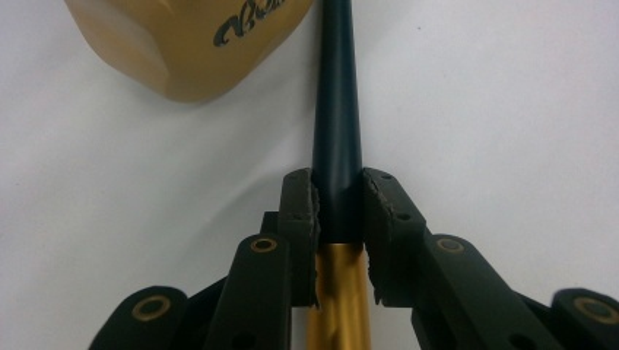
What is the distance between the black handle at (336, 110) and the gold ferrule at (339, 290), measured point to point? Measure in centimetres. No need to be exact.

Around 5cm.

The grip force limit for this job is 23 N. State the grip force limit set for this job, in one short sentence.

The grip force limit is 23 N.

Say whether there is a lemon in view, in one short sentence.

No, there is no lemon in view.

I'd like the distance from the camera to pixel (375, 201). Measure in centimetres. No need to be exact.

Around 8cm.

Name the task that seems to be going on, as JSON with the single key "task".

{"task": "grasping a slender object with a dark shaft and a gold section"}

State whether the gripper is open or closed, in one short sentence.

The gripper is closed around an object.

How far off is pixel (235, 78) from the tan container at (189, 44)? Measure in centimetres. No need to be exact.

Around 3cm.

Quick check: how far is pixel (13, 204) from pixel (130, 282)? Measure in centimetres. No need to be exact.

Around 5cm.

